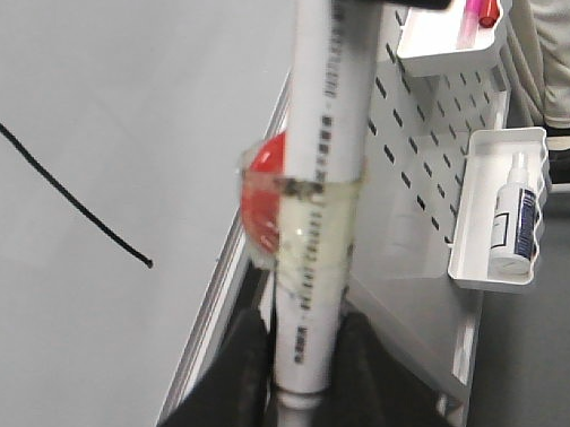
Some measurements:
[request] Measure the straight-line distance from the spot at pixel (x=209, y=150) to the spot at pixel (x=198, y=294). (Unit: metres)
[reply] 0.073
[request] Identify whichever of the spot at pixel (x=146, y=402) and the spot at pixel (x=337, y=314) lies farther from the camera.
[reply] spot at pixel (x=146, y=402)
[request] Please report the distance between the lens and the spot at pixel (x=83, y=104). (Unit: metres)
[reply] 0.231
[request] What distance is the spot at pixel (x=192, y=172) from the camera at, in metres?
[reply] 0.280
